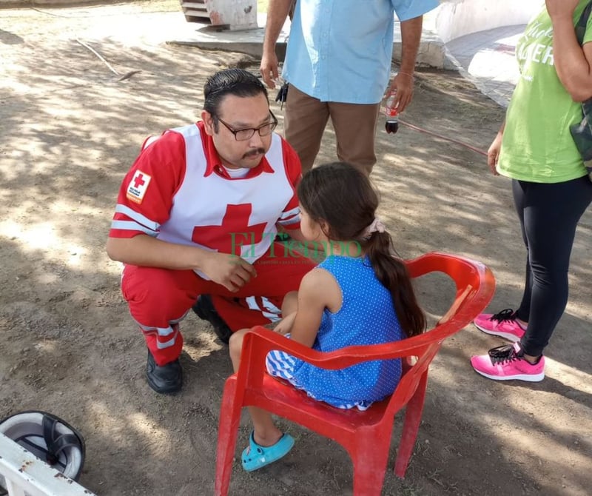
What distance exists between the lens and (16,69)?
6.63 m

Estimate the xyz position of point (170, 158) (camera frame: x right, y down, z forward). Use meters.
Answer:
(-0.46, -0.33, 2.19)

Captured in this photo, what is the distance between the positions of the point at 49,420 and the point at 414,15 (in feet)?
7.79

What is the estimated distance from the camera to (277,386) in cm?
187

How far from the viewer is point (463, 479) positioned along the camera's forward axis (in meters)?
2.15

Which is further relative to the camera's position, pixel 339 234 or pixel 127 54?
pixel 127 54

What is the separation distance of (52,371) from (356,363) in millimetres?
1548

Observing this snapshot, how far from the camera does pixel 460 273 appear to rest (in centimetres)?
187

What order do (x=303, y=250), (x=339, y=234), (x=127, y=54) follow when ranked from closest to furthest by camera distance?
(x=339, y=234)
(x=303, y=250)
(x=127, y=54)

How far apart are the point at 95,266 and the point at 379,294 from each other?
2.00m

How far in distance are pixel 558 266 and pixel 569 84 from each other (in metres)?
0.71

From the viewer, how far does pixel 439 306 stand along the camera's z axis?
315cm

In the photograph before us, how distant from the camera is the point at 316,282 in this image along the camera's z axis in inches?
68.6

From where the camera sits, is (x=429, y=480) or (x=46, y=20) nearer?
(x=429, y=480)

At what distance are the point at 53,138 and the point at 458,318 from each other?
4.21m

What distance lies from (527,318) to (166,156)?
1.81 metres

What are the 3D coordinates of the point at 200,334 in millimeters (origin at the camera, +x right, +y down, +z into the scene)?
(-453, 407, 2844)

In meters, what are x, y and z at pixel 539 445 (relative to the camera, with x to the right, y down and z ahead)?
(0.94, 0.76, 2.32)

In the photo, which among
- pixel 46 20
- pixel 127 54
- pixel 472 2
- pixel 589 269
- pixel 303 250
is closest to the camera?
pixel 303 250

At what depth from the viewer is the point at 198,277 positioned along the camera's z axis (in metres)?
2.48

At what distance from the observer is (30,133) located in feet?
16.1

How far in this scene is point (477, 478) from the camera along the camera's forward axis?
7.08 feet
